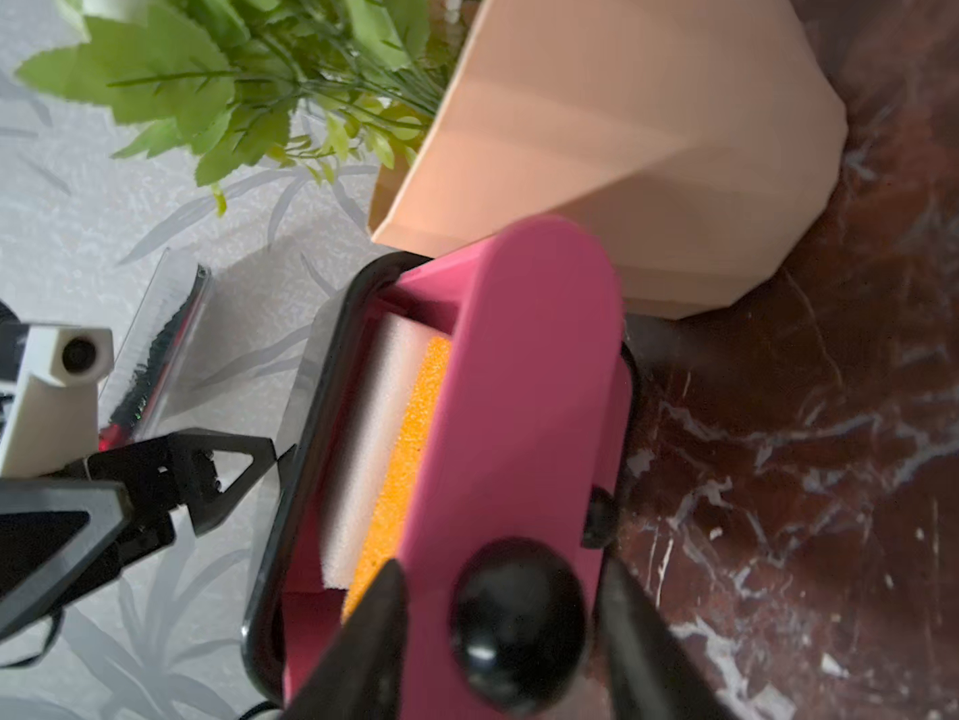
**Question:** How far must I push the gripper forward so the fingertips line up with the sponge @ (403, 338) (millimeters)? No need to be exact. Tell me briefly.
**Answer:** About 117 mm.

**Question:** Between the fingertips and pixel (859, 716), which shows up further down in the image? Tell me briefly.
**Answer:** In the image, pixel (859, 716) appears further down.

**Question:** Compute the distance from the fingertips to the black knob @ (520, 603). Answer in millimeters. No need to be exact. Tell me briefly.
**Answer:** approx 9 mm

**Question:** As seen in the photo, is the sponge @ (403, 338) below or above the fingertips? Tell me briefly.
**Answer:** The sponge @ (403, 338) appears above the fingertips in the photo.

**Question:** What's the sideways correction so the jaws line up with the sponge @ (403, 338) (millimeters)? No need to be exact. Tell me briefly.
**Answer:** Something like 45 mm to the left.

